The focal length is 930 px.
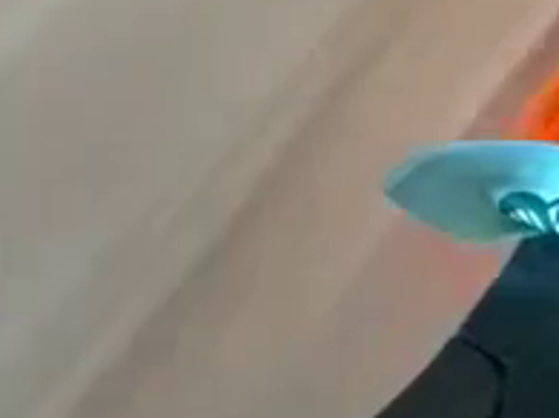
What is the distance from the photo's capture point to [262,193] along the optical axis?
22.4 centimetres

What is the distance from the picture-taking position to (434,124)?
0.227 meters

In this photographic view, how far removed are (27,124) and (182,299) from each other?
52 millimetres

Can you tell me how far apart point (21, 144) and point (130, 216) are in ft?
0.094

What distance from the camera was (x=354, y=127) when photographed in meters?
0.226

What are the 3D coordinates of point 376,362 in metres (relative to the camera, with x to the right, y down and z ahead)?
(0.023, 0.035, 0.219)

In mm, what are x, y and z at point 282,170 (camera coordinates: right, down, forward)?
(1, -9, 225)

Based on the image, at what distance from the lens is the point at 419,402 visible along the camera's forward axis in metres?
0.068

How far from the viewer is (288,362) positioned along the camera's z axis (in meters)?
0.219

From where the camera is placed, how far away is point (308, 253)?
0.222 m

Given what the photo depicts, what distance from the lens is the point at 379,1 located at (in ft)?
0.757

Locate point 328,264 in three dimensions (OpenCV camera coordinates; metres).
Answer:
(0.012, 0.013, 0.222)

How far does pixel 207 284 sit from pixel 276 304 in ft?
0.052

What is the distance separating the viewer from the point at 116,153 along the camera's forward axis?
0.737 ft

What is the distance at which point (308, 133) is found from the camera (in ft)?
0.742

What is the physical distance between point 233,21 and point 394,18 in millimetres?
39

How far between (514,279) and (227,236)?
5.43 inches
